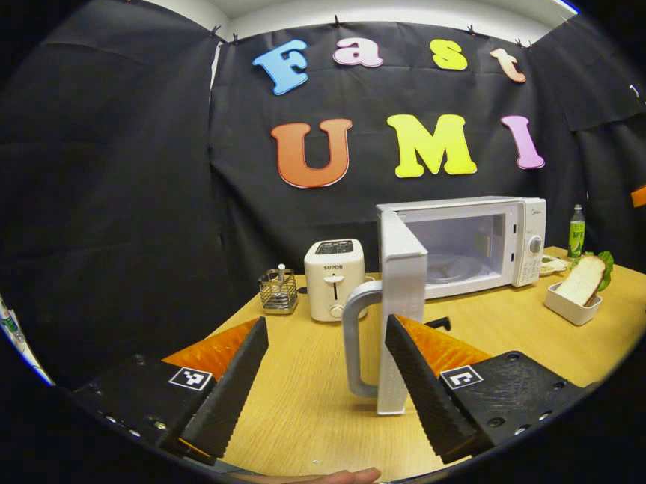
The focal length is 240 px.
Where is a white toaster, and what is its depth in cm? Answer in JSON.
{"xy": [336, 256], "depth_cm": 43.6}
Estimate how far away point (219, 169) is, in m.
0.82
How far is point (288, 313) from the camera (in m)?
0.47
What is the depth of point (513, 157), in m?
0.74
